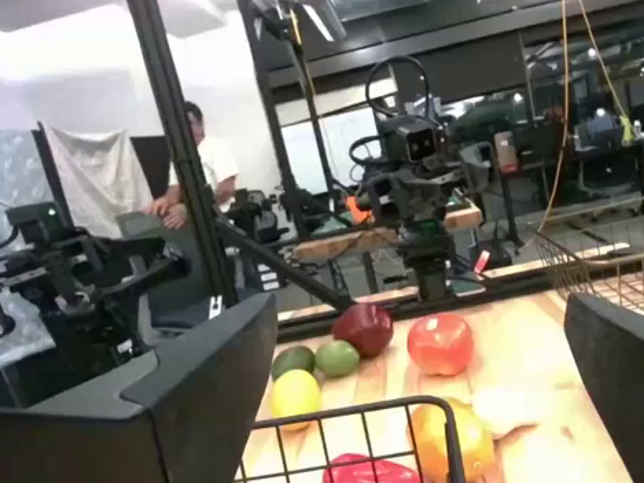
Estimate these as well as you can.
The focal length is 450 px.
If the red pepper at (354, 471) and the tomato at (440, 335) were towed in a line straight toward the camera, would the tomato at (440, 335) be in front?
No.
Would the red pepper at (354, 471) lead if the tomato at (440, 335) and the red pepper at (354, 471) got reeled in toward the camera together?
Yes.
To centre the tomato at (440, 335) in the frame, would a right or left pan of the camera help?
Right.
